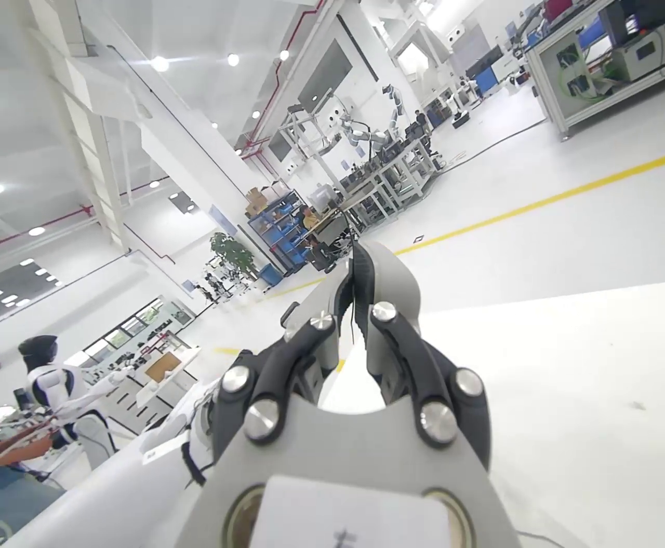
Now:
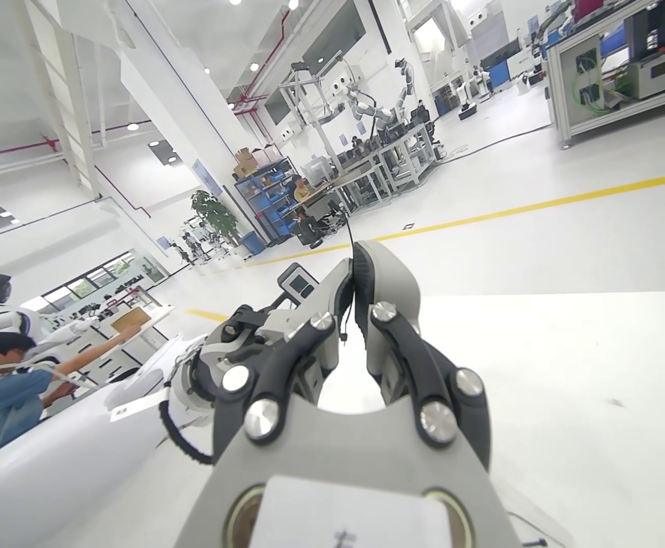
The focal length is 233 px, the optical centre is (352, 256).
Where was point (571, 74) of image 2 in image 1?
[555, 70]
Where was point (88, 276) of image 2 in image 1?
[123, 326]
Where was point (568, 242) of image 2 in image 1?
[585, 234]
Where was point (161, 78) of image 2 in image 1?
[176, 139]
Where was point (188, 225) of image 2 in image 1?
[210, 266]
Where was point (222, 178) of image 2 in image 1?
[236, 218]
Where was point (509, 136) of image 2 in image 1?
[506, 136]
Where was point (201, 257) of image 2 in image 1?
[224, 294]
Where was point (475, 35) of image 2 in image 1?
[456, 49]
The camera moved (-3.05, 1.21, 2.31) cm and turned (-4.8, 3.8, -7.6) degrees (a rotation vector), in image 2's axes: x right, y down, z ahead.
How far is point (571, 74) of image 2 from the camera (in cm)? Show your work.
Match in image 1: (555, 70)
Lens distortion: small
Without the rotation = (555, 70) rotated by (4.8, -3.8, 7.6) degrees = (565, 77)
Disparity in x = 565 - 571 = -6 px, too small to triangulate
Depth ≈ 208.2 cm
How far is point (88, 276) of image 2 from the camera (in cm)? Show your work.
Match in image 1: (123, 326)
Lens distortion: small
Without the rotation = (123, 326) rotated by (4.8, -3.8, 7.6) degrees = (88, 276)
Disparity in x = 88 - 88 = 0 px, too small to triangulate
Depth ≈ 535.2 cm
